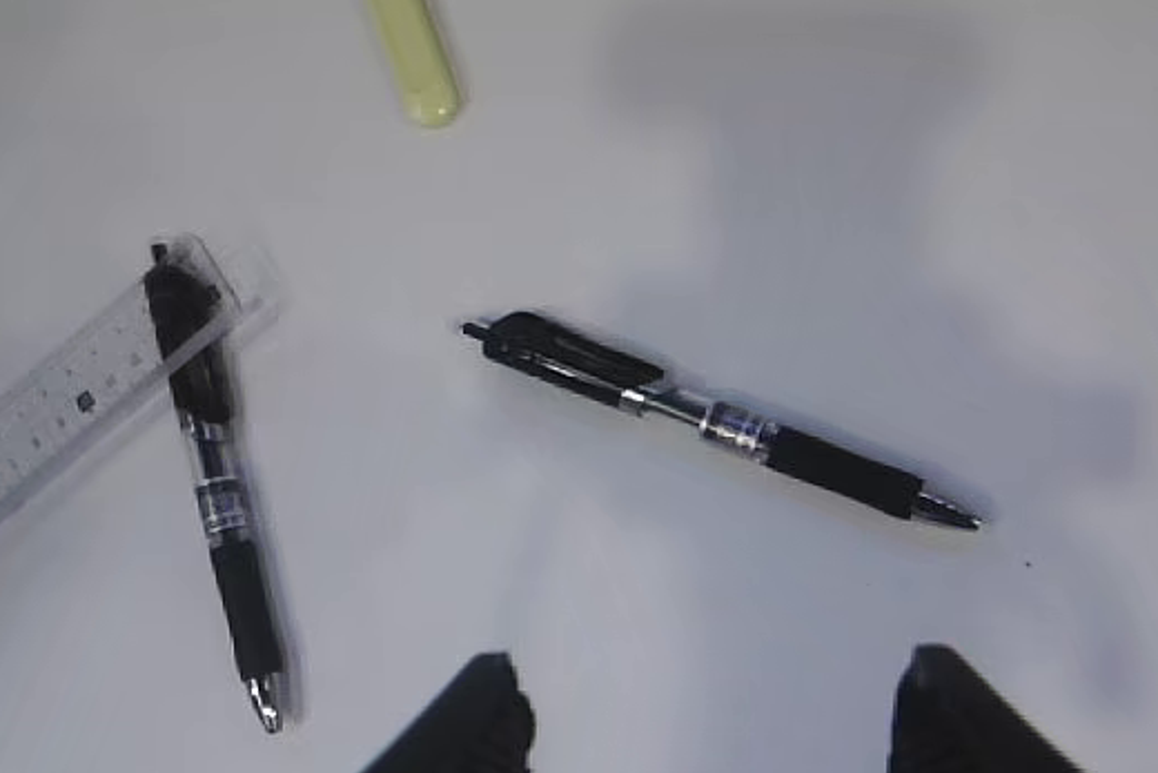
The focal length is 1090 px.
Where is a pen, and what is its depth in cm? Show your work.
Position in the image: (531, 344)
Opposite edges: (476, 321), (980, 523)
Size in pixels = sqrt((980 - 476)**2 + (523 - 321)**2) = 543 px
Actual size ~ 14.8 cm
Distance from the camera = focal length * actual size / size in pixels = 1090 * 14.8 / 543 = 29.7 cm
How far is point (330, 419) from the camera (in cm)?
31.6
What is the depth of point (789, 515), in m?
0.281
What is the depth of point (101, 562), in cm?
33.2
